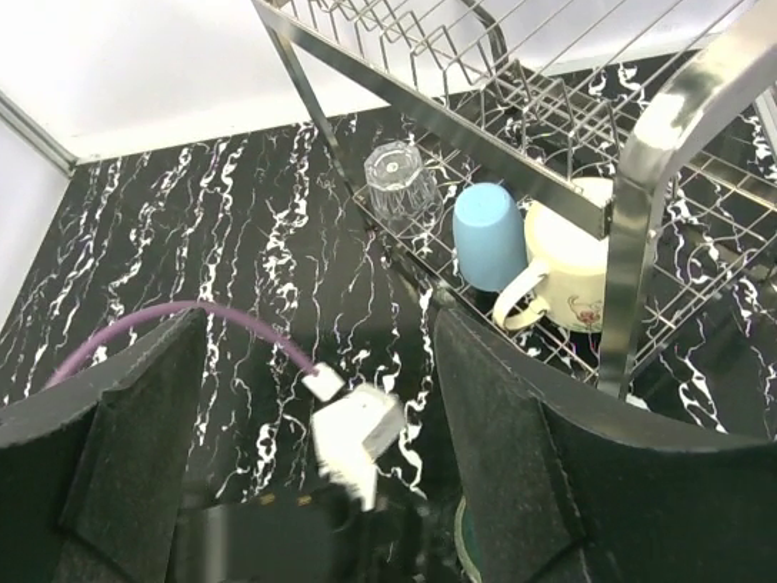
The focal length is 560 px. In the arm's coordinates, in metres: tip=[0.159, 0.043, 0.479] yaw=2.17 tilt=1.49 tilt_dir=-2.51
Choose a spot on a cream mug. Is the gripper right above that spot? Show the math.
Cream mug: pixel (566, 272)
Going straight down, the gripper lands at: (515, 544)
Offset right in the image ≈ 0.093 m
Offset up in the image ≈ 0.179 m
Image right, in the arm's axes = (cos(yaw), sin(yaw)) = (cos(2.17), sin(2.17)) = (-0.564, 0.826)
Image up, in the arm's axes = (-sin(yaw), cos(yaw)) = (-0.826, -0.564)
Move = offset right · image right + offset up · image up = 0.093 · (-0.564, 0.826) + 0.179 · (-0.826, -0.564) = (-0.200, -0.024) m
New position = tip + move = (0.159, 0.043) + (-0.200, -0.024) = (-0.041, 0.019) m
Distance to move = √((-0.200)² + (-0.024)²) = 0.201 m
Lined up (within 0.02 m)? 0.201 ≥ 0.02, so no
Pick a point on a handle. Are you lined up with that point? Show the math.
Handle: pixel (530, 276)
Going straight down, the gripper lands at: (515, 544)
Offset right in the image ≈ 0.066 m
Offset up in the image ≈ 0.186 m
Image right, in the arm's axes = (cos(yaw), sin(yaw)) = (cos(2.17), sin(2.17)) = (-0.564, 0.826)
Image up, in the arm's axes = (-sin(yaw), cos(yaw)) = (-0.826, -0.564)
Move = offset right · image right + offset up · image up = 0.066 · (-0.564, 0.826) + 0.186 · (-0.826, -0.564) = (-0.191, -0.050) m
New position = tip + move = (0.159, 0.043) + (-0.191, -0.050) = (-0.032, -0.007) m
Distance to move = √((-0.191)² + (-0.050)²) = 0.197 m
Lined up (within 0.02 m)? 0.197 ≥ 0.02, so no
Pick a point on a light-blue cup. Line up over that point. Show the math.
Light-blue cup: pixel (489, 240)
Going straight down, the gripper lands at: (515, 544)
Offset right in the image ≈ 0.037 m, ignoring height (the point only appears left of the landing spot because of the viewpoint)
Offset up in the image ≈ 0.239 m
Image right, in the arm's axes = (cos(yaw), sin(yaw)) = (cos(2.17), sin(2.17)) = (-0.564, 0.826)
Image up, in the arm's axes = (-sin(yaw), cos(yaw)) = (-0.826, -0.564)
Move = offset right · image right + offset up · image up = 0.037 · (-0.564, 0.826) + 0.239 · (-0.826, -0.564) = (-0.218, -0.104) m
New position = tip + move = (0.159, 0.043) + (-0.218, -0.104) = (-0.059, -0.061) m
Distance to move = √((-0.218)² + (-0.104)²) = 0.242 m
Lined up before moving (within 0.02 m)? 0.242 ≥ 0.02, so no
